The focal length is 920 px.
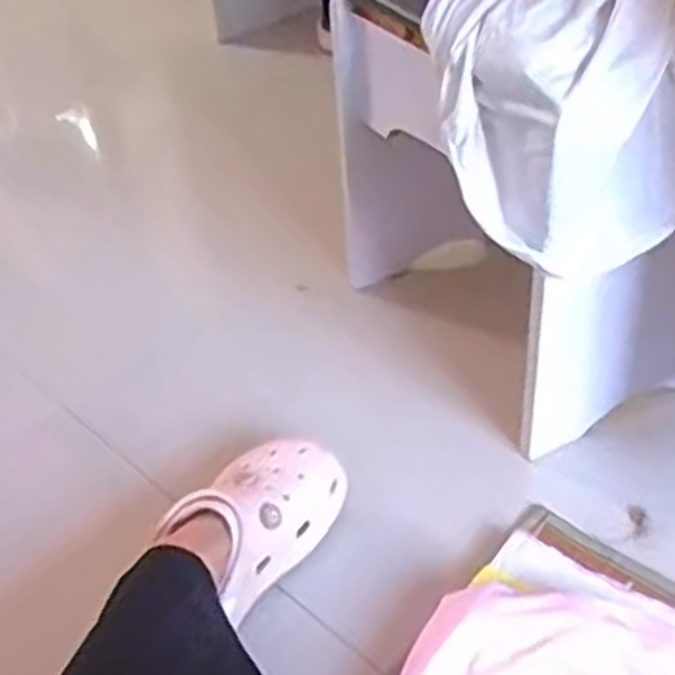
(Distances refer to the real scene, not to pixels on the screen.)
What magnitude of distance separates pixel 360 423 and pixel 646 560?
0.501 meters

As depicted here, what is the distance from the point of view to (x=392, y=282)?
1.159 meters

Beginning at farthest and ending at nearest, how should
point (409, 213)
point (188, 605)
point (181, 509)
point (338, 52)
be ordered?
point (409, 213)
point (338, 52)
point (181, 509)
point (188, 605)

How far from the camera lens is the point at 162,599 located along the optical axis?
664 millimetres

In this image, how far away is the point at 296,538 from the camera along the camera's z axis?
2.567 ft

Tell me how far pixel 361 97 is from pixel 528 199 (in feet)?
0.946

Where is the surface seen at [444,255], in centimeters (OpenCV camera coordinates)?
(13.4, -10.3, 114.3)

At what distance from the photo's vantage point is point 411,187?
43.06 inches

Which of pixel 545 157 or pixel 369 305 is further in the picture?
pixel 369 305

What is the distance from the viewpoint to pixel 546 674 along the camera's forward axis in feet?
2.136

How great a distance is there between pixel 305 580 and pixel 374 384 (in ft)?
0.884

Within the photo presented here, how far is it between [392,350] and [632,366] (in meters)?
0.383

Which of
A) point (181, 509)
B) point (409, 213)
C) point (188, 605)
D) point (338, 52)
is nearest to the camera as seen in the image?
point (188, 605)

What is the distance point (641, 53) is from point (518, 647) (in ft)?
1.465

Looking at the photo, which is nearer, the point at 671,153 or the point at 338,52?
the point at 671,153

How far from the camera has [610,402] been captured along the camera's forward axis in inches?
34.92

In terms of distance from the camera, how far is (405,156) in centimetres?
106.6

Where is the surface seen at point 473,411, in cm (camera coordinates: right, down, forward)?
(17.6, 9.5, 117.9)

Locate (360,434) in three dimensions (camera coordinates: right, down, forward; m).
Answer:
(0.030, 0.129, 1.221)

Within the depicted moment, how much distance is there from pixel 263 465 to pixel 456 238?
471 millimetres

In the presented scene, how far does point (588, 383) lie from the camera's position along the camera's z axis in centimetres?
84.0

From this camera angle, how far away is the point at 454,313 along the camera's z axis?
116.0 centimetres
